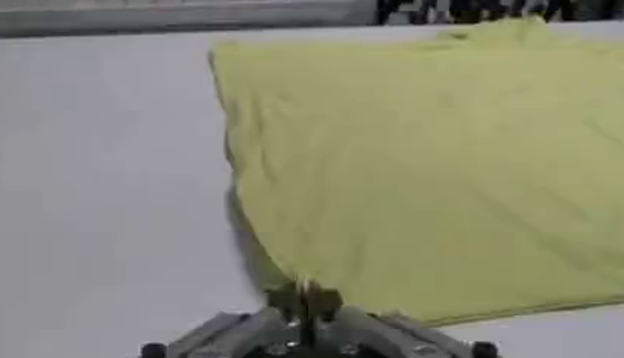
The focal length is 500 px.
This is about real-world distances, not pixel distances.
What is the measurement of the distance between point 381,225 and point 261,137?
5.04 inches

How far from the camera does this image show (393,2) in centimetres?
137.1

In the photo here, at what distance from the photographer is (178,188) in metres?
0.305

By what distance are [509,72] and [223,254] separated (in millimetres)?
381

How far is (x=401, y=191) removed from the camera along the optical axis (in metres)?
0.311

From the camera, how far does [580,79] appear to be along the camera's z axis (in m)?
0.502

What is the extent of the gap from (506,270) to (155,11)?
2.975 ft

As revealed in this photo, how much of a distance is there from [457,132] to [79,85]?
330 millimetres

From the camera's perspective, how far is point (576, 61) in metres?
0.553

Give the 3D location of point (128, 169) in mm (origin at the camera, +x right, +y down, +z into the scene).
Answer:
(-121, -6, 321)

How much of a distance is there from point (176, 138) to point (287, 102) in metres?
0.108

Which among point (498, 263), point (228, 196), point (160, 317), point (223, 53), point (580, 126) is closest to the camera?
point (160, 317)

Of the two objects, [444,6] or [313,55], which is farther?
[444,6]

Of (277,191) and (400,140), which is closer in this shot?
(277,191)

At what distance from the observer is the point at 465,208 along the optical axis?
0.300 metres

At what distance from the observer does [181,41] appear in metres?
0.571

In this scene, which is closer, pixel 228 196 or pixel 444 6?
pixel 228 196

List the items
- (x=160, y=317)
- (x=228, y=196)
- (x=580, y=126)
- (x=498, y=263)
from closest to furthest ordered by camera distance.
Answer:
(x=160, y=317)
(x=498, y=263)
(x=228, y=196)
(x=580, y=126)

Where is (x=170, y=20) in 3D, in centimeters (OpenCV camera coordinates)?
(-28.5, -31.8, 98.5)

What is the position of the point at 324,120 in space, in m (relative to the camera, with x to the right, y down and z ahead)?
(0.009, -0.046, 0.397)

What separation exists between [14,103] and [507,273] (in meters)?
0.394

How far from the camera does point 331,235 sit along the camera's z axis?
270 mm

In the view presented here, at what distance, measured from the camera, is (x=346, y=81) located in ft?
1.567
